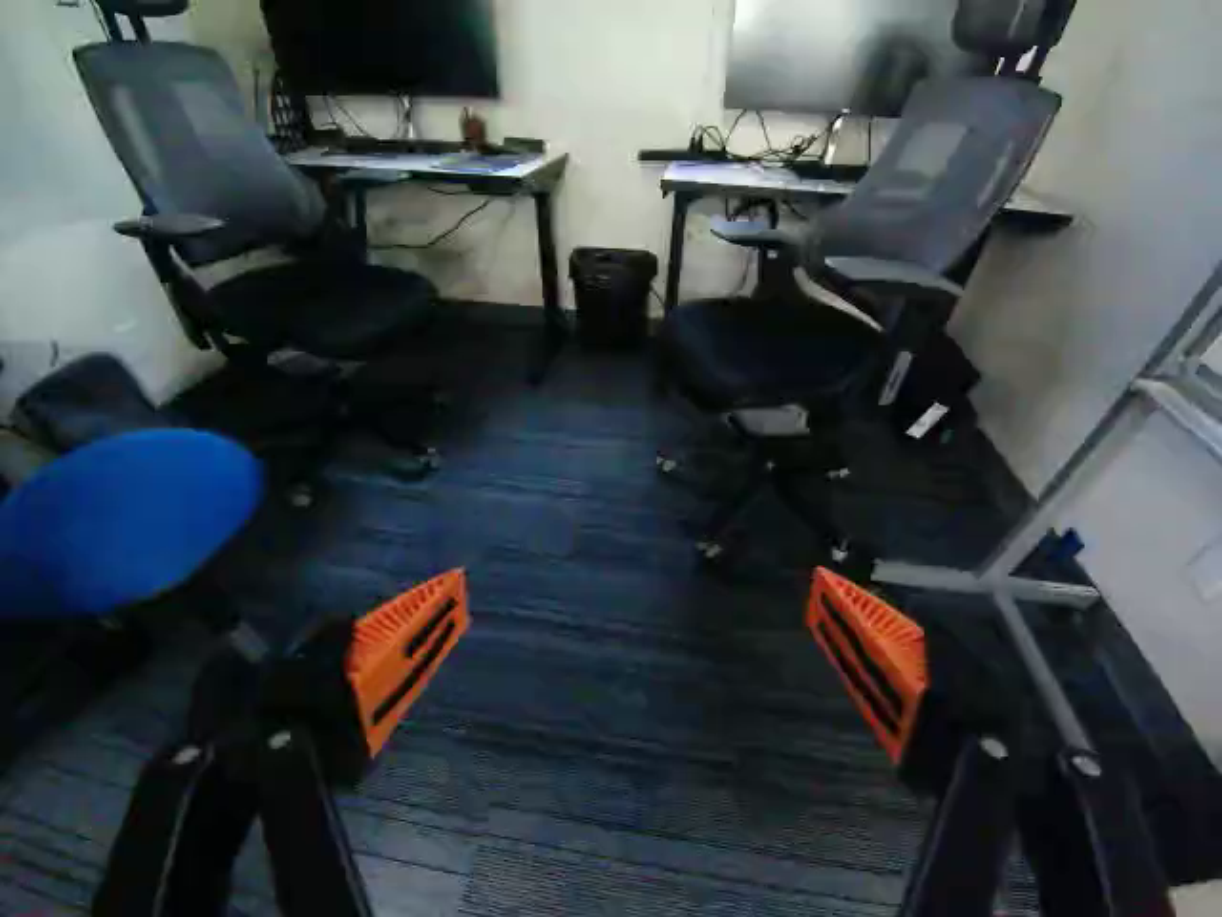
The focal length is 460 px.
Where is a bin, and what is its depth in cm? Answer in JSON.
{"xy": [611, 295], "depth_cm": 195.1}
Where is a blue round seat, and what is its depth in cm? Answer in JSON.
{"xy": [125, 522], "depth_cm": 55.6}
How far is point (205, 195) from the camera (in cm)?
109.2
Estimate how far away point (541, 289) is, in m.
2.266
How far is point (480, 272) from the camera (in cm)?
226.2
